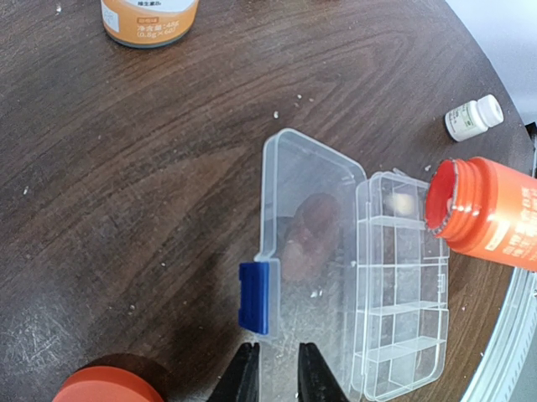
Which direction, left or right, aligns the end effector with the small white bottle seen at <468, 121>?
right
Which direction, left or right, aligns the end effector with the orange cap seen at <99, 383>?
left
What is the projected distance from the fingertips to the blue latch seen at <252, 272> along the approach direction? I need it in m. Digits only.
0.013
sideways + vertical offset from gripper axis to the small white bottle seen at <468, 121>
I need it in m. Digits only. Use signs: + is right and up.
[0.160, 0.075]
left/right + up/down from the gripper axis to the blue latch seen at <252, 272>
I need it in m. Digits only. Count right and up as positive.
[-0.009, 0.029]
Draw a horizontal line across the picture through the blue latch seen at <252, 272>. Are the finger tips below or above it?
Below
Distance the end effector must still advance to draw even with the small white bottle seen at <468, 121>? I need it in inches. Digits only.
5.7
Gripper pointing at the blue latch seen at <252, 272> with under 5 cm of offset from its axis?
Yes
